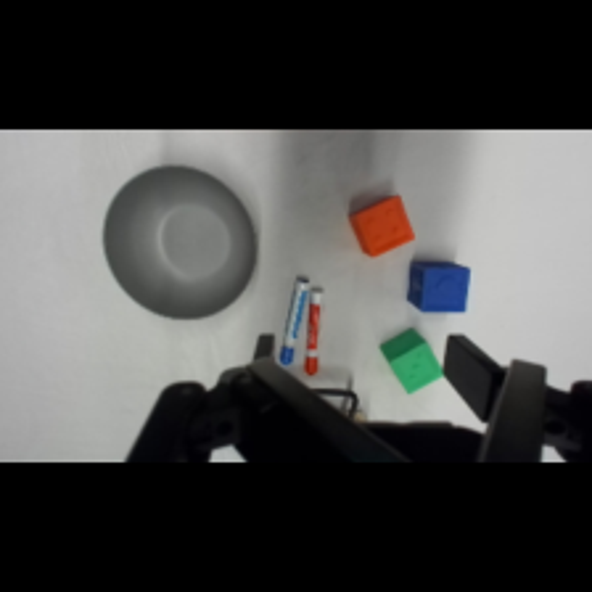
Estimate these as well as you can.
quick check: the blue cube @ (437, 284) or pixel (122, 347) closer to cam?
Pretty sure it's the blue cube @ (437, 284).

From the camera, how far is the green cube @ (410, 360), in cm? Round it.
It's 41 centimetres away.

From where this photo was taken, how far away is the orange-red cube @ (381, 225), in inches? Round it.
The camera is 15 inches from the orange-red cube @ (381, 225).

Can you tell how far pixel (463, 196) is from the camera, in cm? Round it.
Pixel (463, 196) sits about 41 centimetres away.

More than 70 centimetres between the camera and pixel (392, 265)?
No

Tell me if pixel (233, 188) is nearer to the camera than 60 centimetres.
Yes

